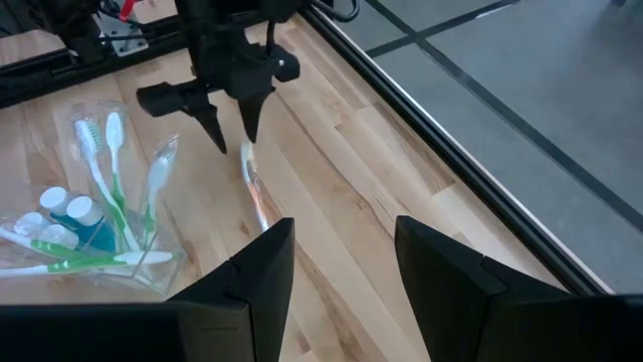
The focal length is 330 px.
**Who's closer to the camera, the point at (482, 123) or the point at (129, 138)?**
the point at (129, 138)

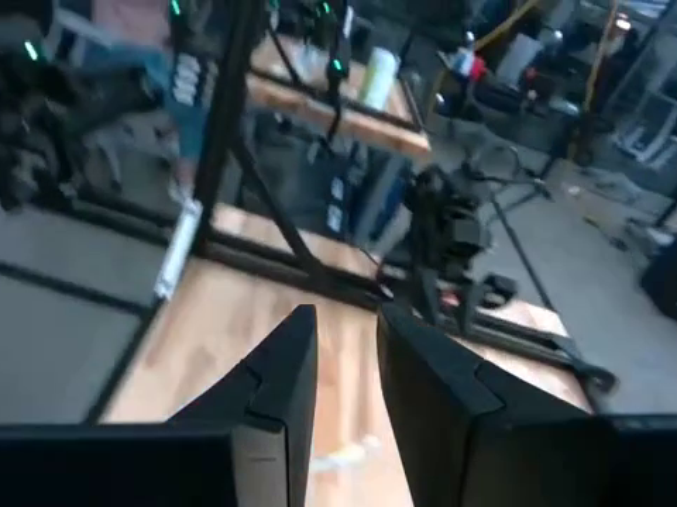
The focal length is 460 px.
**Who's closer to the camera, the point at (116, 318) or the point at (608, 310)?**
the point at (116, 318)

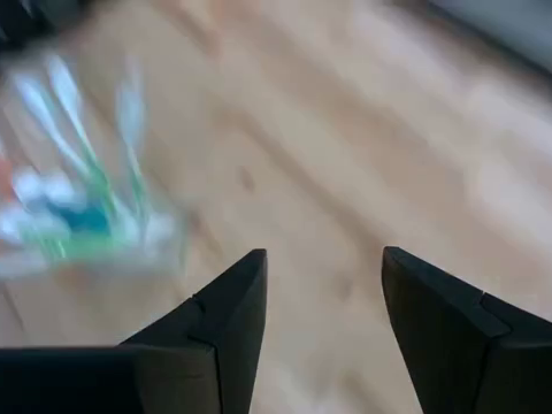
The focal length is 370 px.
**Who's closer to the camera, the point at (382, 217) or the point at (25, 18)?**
the point at (382, 217)

